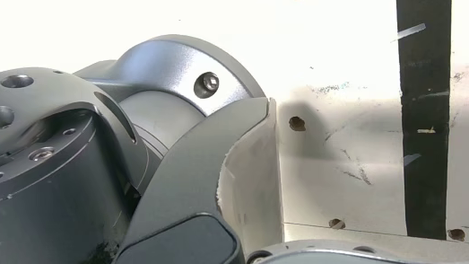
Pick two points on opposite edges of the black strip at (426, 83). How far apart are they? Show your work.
Real size ≈ 2.0 cm
Edges: (400, 83), (449, 84)
Size in pixels = √((449 - 400)² + (84 - 83)²) = 49 px
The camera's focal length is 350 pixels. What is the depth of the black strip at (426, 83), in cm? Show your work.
Distance from the camera = focal length × real size / size in pixels = 350 × 2.0 / 49 = 14.3 cm
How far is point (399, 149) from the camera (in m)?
0.17
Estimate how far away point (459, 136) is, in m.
0.16
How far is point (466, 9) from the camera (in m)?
0.13
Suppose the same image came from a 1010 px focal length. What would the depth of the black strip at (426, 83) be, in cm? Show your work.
Distance from the camera = focal length × real size / size in pixels = 1010 × 2.0 / 49 = 41.2 cm
